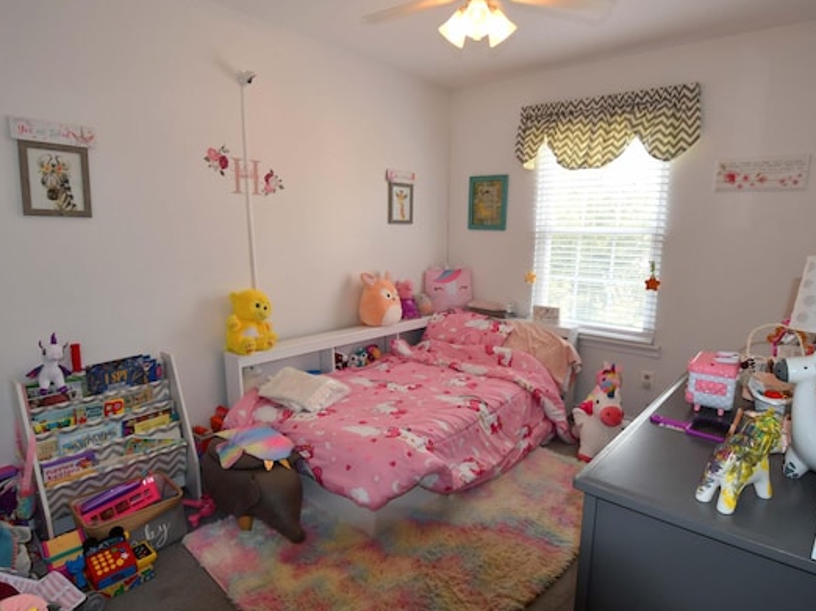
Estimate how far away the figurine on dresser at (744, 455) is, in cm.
102.1
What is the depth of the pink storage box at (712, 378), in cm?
151.8
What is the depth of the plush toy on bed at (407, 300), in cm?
365.2
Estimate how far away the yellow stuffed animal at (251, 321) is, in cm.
263.7
